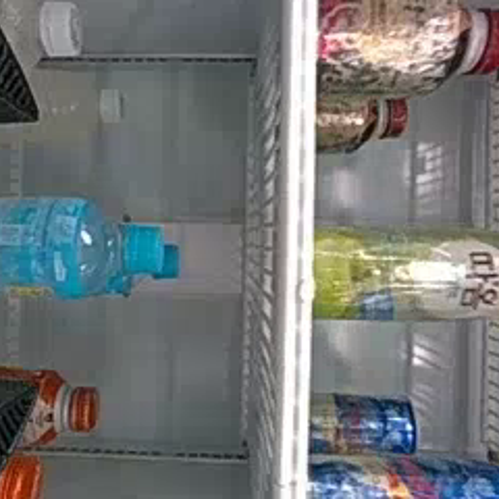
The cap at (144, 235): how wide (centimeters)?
2.4 cm

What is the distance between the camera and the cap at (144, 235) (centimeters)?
28.3 cm

